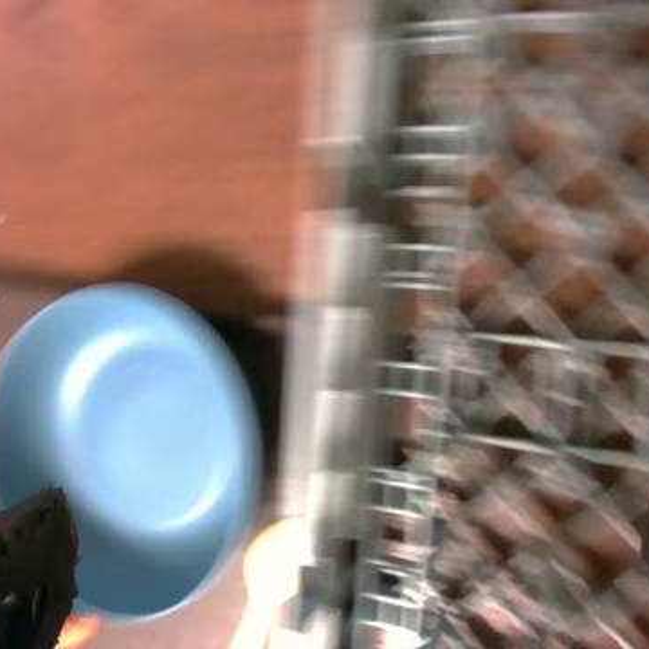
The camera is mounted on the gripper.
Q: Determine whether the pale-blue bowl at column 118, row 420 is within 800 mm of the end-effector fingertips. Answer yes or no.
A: yes
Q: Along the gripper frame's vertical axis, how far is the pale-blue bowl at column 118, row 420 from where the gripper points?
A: down by 158 mm
